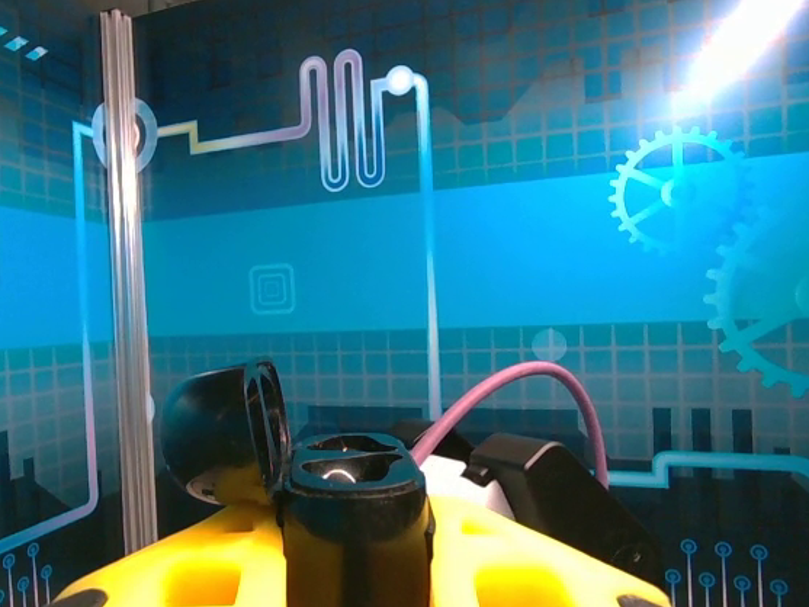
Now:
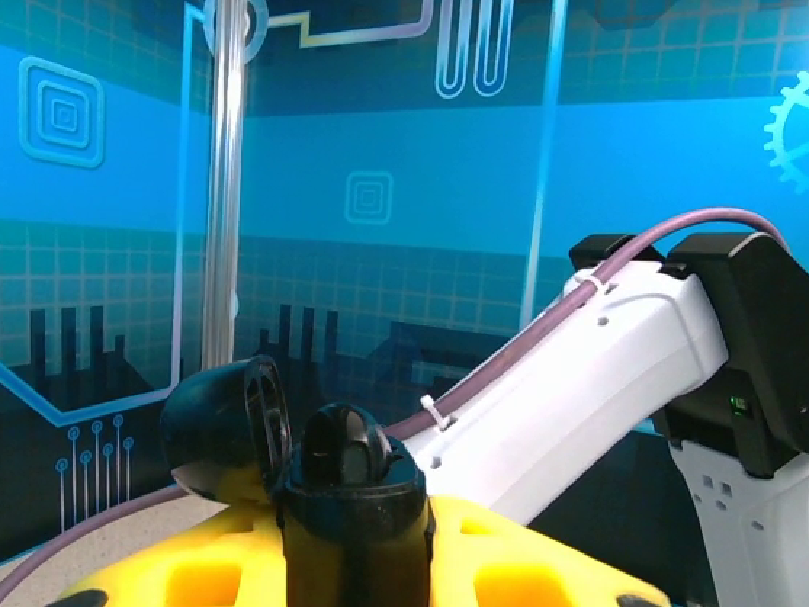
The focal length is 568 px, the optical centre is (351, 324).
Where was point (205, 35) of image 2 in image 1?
[96, 149]
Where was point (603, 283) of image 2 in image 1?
moved
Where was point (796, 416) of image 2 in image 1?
moved
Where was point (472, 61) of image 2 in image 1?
[353, 157]
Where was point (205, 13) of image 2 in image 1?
[94, 129]
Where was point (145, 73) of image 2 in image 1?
[36, 192]
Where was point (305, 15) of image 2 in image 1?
[193, 124]
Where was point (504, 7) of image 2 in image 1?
[375, 109]
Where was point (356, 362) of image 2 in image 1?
hidden
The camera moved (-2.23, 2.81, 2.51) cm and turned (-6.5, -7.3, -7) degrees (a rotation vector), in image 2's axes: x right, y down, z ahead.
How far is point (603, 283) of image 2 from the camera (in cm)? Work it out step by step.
In image 1: it moved, so can't triangulate
Depth by eye ≈ 25.1 cm
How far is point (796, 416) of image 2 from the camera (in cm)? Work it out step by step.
In image 1: it moved, so can't triangulate
Depth by eye ≈ 24.8 cm
